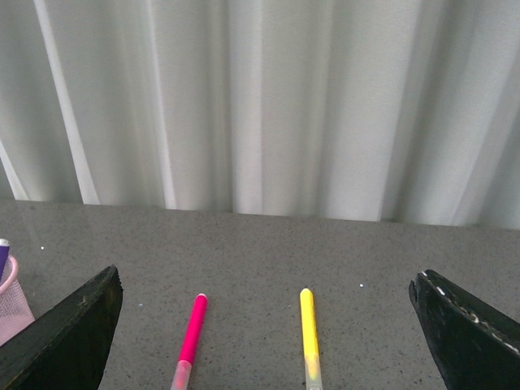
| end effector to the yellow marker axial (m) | 0.182 |
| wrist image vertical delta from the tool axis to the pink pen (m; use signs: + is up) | -0.283 |
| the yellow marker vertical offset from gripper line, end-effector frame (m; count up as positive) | -0.288 |
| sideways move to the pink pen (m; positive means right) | -0.061 |
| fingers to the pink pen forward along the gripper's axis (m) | 0.197 |
